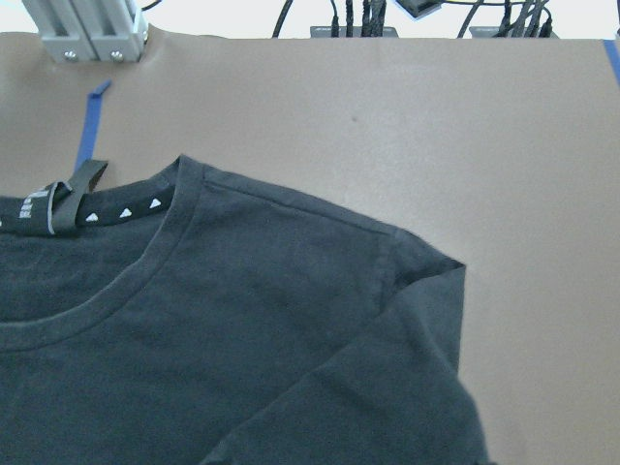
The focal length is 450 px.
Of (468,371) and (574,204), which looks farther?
(574,204)

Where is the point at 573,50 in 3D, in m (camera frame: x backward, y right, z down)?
(-0.364, 0.213, -0.147)

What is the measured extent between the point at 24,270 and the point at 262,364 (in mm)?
152

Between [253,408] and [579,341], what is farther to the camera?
[579,341]

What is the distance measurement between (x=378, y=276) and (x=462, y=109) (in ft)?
0.491

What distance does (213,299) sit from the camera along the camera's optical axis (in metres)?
0.266

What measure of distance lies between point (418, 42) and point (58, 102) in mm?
276

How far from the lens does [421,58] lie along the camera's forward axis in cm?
35.2

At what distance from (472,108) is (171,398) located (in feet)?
0.926

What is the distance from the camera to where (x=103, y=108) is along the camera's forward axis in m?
0.318

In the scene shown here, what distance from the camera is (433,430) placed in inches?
9.31

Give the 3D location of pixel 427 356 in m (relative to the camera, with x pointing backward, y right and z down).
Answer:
(-0.251, 0.065, 0.071)

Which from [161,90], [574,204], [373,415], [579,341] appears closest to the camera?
[373,415]

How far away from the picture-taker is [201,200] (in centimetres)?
28.6

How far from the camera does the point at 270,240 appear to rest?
28.4cm

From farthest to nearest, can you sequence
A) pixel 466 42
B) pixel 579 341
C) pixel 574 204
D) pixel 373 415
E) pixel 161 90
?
pixel 466 42 > pixel 161 90 > pixel 574 204 > pixel 579 341 > pixel 373 415

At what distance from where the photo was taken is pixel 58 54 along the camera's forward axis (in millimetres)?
322

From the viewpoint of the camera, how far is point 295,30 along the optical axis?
0.500 metres

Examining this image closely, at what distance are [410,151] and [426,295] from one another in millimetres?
109

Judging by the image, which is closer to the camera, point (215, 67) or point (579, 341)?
point (579, 341)

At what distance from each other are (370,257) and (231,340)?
0.098m

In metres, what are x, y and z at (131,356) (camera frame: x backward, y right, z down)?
(-0.249, -0.100, 0.070)

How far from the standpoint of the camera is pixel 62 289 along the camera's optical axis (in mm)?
264
